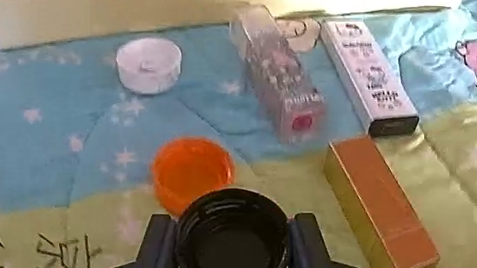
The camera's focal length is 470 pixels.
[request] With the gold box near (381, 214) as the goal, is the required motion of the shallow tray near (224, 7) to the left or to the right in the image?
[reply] Right.
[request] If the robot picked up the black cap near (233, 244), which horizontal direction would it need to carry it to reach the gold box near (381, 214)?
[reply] Right.
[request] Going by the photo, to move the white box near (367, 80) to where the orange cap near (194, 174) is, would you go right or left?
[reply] Left.
